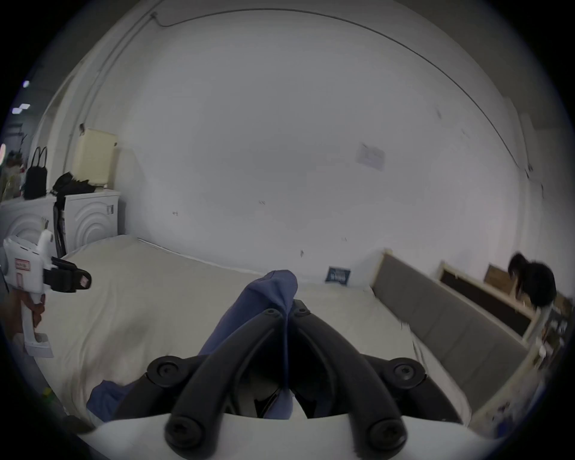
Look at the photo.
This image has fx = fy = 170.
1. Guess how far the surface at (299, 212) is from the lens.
Approximately 112.0 centimeters.
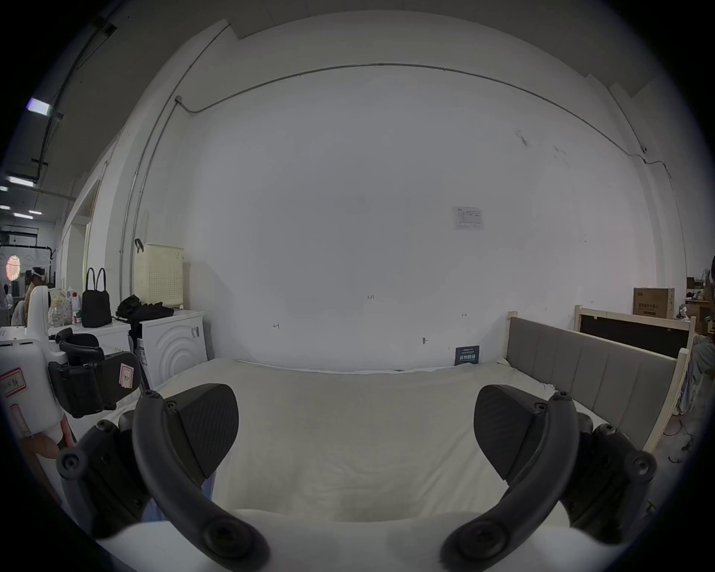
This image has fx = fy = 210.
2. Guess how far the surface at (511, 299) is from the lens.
Approximately 123.1 centimeters.
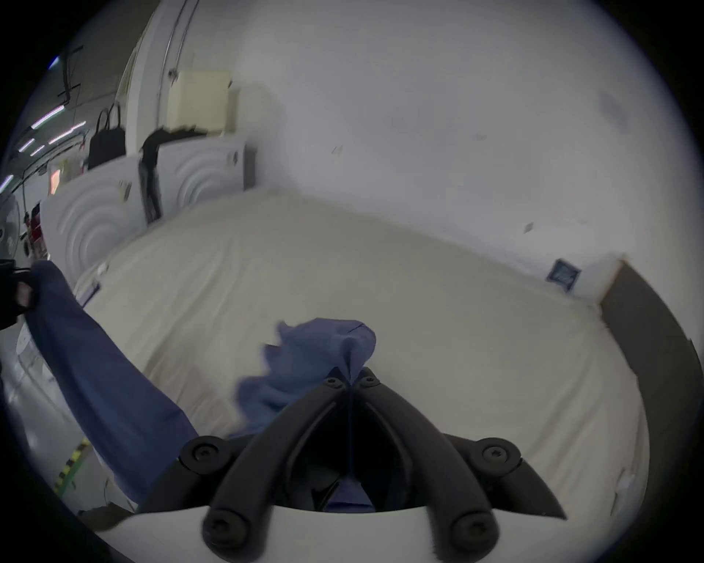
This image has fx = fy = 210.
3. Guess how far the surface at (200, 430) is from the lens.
Approximately 17.6 centimeters.
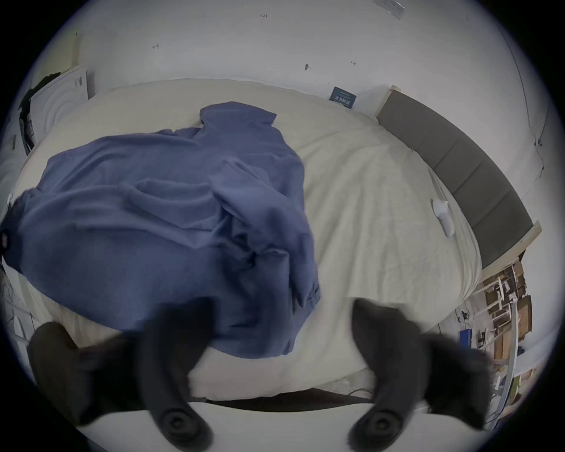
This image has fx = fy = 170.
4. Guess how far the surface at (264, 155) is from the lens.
Approximately 24.4 centimeters.
